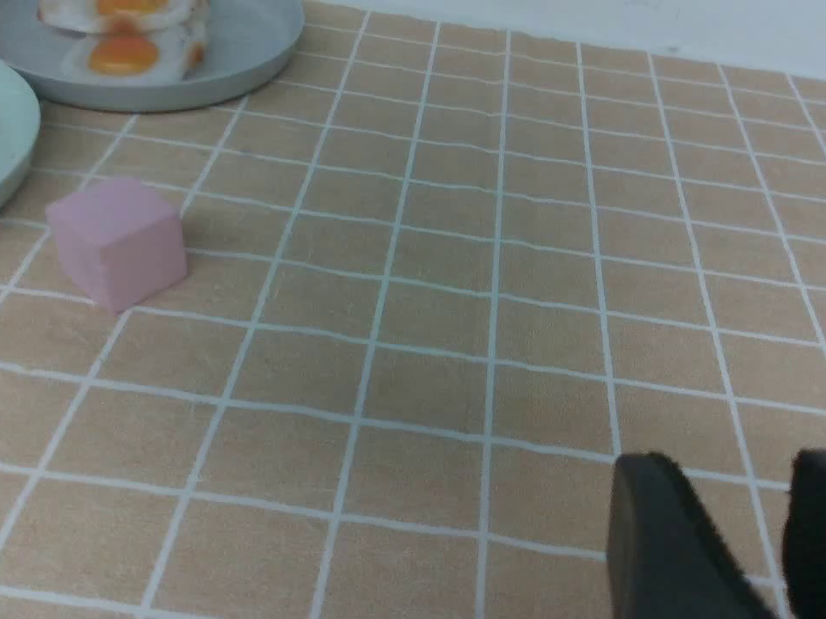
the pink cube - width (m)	0.052
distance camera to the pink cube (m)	0.284
